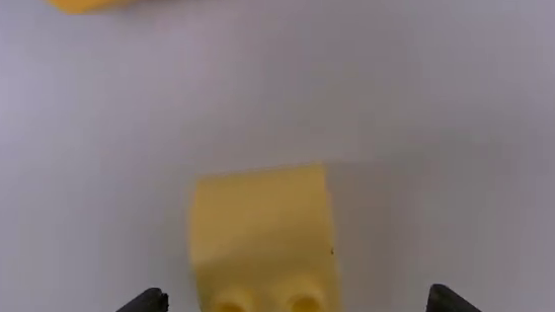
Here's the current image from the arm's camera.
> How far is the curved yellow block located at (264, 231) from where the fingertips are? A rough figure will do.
roughly 0.03 meters
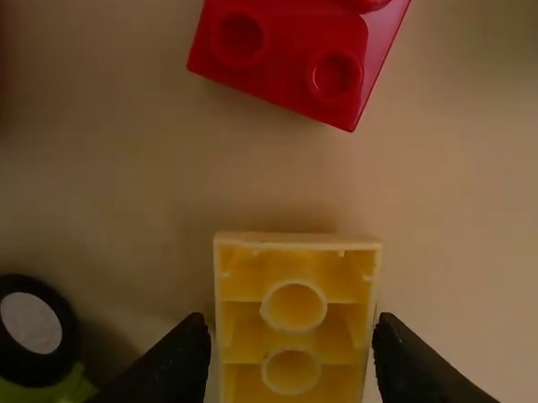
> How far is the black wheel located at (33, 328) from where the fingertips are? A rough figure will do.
roughly 0.06 meters
